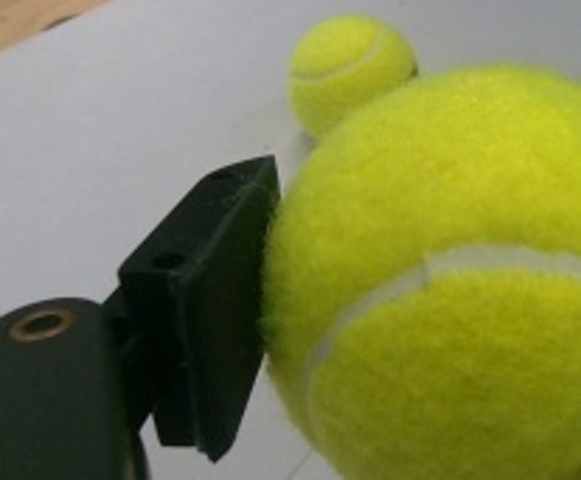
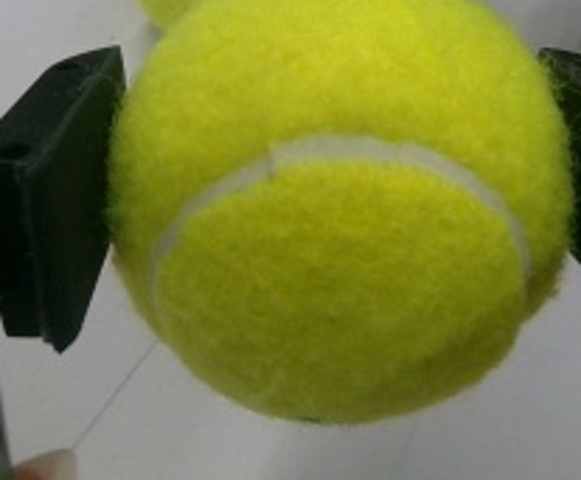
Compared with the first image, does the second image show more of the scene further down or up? down
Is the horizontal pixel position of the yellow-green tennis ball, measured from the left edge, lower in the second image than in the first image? yes
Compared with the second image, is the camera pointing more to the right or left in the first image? left
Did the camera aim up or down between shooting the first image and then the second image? down
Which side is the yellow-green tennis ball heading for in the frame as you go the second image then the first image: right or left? right
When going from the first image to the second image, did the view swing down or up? down
